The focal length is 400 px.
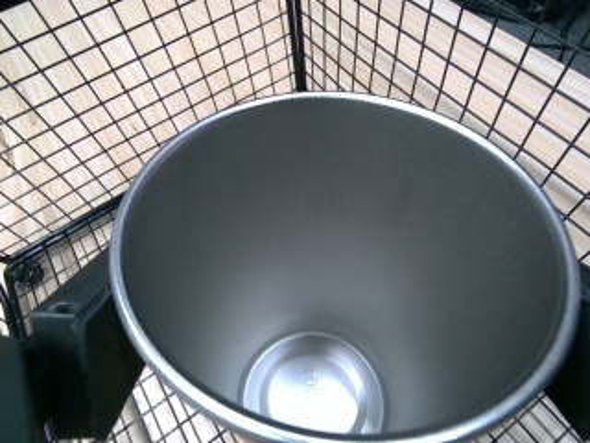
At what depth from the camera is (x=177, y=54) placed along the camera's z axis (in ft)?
1.01

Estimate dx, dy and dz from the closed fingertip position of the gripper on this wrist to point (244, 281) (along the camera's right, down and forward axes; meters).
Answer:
(-0.021, 0.011, 0.002)

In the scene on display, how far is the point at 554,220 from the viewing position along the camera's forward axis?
75mm

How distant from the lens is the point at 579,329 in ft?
0.22

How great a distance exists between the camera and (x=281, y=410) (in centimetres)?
12.6

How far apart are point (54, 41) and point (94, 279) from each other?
0.35 meters

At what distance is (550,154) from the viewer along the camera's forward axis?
231 millimetres

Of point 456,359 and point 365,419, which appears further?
point 365,419

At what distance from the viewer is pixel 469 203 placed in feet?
0.30

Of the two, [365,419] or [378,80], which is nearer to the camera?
[365,419]

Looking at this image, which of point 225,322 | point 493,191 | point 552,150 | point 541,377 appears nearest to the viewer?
point 541,377

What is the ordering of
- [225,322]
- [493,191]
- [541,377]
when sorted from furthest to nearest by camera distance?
[225,322] → [493,191] → [541,377]

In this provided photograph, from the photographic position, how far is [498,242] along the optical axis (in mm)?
85

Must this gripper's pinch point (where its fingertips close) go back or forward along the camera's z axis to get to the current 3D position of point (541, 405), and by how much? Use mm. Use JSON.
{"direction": "forward", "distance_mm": 51}

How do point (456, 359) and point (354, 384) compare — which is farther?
point (354, 384)

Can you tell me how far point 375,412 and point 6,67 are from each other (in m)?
0.38

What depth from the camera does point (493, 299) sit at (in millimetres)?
85

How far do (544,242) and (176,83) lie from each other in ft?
0.90

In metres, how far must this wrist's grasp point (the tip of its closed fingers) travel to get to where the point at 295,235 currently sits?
0.008

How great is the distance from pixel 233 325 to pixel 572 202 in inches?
7.67

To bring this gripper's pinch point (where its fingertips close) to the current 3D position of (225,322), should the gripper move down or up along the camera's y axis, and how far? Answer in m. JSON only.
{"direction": "down", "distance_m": 0.021}

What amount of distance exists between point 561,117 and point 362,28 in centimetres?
14.9

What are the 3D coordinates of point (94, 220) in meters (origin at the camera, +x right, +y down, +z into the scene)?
(-0.116, -0.001, 0.229)

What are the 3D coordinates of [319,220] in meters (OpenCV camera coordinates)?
(0.007, 0.000, 0.114)

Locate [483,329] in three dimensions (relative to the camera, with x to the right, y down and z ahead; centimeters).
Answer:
(4.0, 2.3, 8.6)

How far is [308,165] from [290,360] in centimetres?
7.4

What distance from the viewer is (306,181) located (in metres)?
0.10
